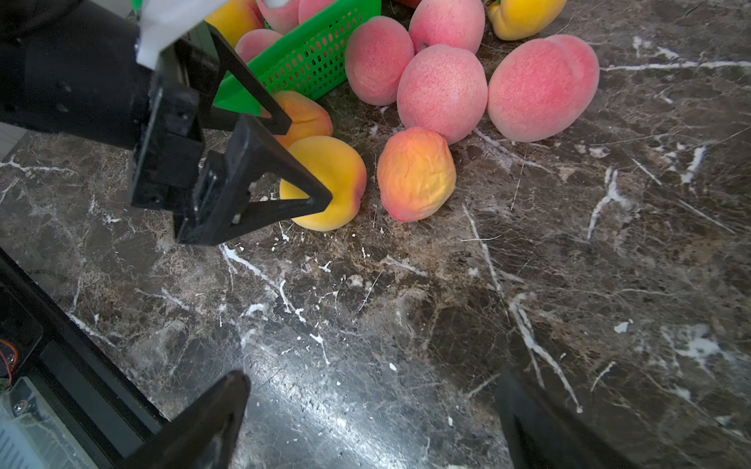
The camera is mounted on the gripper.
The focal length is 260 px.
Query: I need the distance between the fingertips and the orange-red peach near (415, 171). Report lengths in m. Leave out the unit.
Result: 0.150
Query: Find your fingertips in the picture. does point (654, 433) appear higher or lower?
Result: lower
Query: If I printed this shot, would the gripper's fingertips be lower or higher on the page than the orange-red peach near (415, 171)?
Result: lower
